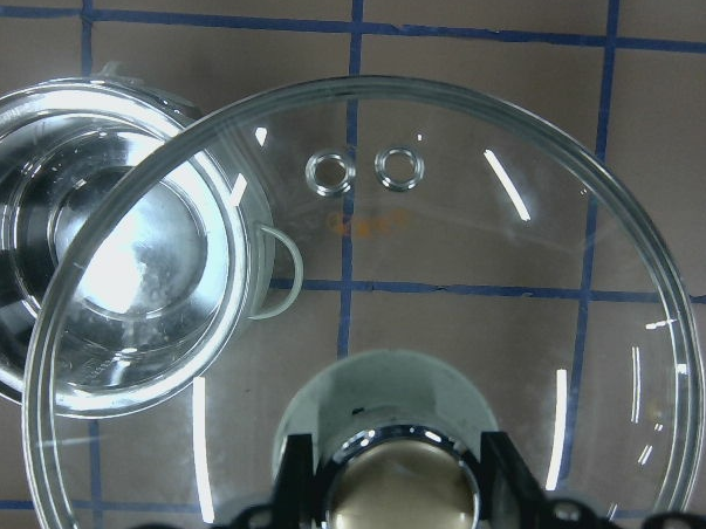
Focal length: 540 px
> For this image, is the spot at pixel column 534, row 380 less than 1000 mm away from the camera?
yep
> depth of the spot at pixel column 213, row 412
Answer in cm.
Estimated at 54.0 cm.
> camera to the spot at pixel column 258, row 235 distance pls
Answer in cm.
It's 40.0 cm away.
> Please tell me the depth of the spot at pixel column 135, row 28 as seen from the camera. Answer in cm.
The depth is 48.8 cm.
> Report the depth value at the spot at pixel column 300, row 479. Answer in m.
I'd say 0.128 m.
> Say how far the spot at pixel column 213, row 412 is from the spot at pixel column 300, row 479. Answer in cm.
About 44.1 cm apart.
